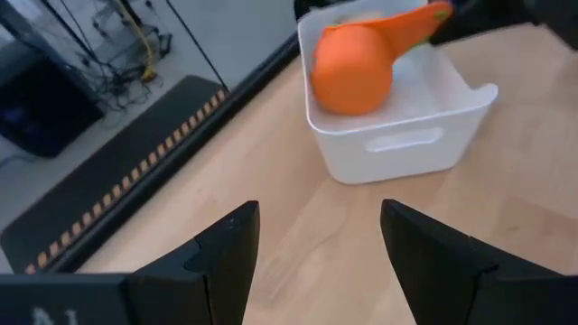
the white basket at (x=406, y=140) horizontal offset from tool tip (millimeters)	81 right
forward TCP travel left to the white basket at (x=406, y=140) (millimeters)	128
